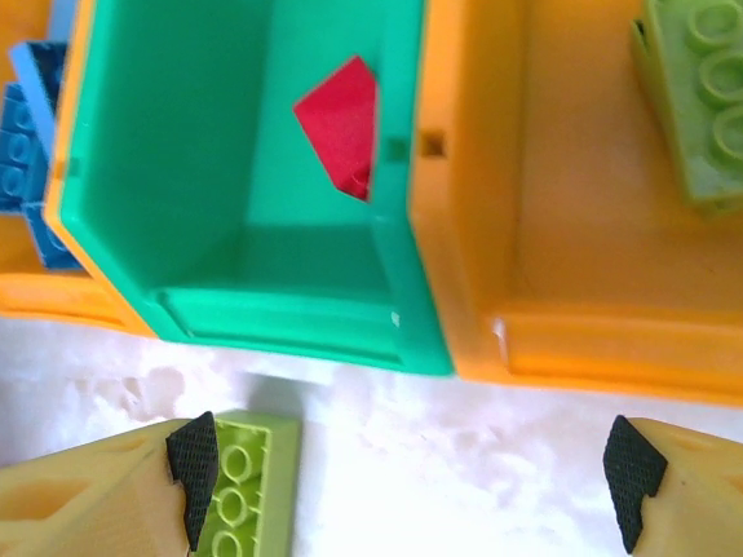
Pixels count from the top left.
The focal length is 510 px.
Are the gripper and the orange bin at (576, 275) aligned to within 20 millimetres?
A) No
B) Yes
A) No
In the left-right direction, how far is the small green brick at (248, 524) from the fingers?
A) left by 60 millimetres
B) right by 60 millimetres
A) left by 60 millimetres
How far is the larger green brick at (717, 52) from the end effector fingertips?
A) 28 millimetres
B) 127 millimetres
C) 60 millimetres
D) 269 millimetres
B) 127 millimetres
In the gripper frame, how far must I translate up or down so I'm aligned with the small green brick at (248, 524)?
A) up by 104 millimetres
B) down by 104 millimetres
B) down by 104 millimetres
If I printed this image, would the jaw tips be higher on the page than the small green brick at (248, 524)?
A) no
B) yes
B) yes
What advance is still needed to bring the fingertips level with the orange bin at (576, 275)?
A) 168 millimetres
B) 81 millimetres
B) 81 millimetres
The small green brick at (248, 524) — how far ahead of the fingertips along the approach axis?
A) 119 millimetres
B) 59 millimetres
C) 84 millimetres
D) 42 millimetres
B) 59 millimetres
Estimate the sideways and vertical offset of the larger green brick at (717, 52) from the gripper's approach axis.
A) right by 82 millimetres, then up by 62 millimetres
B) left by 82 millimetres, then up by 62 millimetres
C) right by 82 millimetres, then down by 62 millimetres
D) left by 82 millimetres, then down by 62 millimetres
A) right by 82 millimetres, then up by 62 millimetres
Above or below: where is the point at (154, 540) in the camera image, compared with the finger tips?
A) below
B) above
A) below
